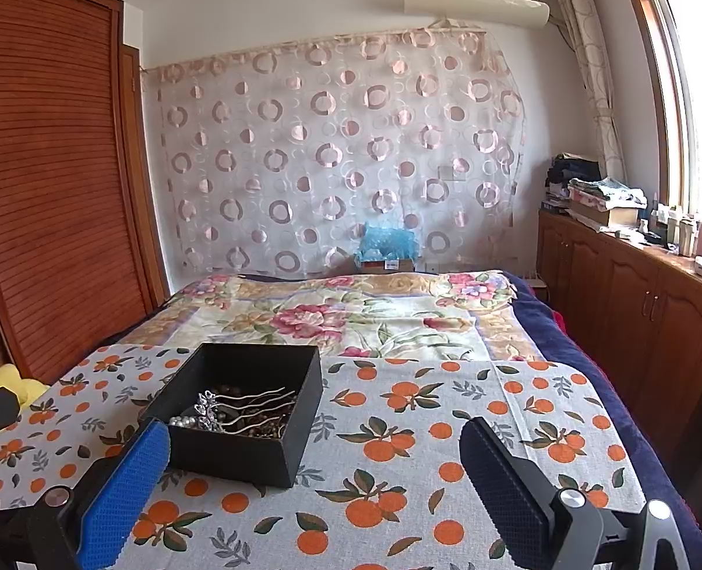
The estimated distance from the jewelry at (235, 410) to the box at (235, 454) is three inches.
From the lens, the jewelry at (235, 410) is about twelve inches away.
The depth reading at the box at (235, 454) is nine inches.
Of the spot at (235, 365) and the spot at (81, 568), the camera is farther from the spot at (235, 365).
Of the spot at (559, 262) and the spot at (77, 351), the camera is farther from the spot at (559, 262).
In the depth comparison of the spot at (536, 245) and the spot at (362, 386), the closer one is the spot at (362, 386).
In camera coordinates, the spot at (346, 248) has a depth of eighty-seven inches.
